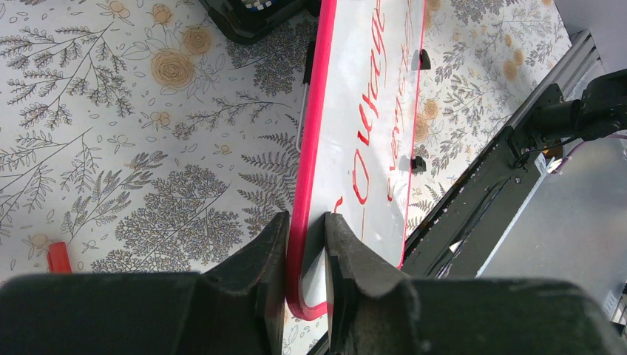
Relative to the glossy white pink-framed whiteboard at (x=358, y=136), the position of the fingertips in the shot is lower.
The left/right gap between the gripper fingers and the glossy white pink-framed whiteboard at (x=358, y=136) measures 2.7 centimeters right.
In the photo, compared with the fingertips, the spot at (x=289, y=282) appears lower.
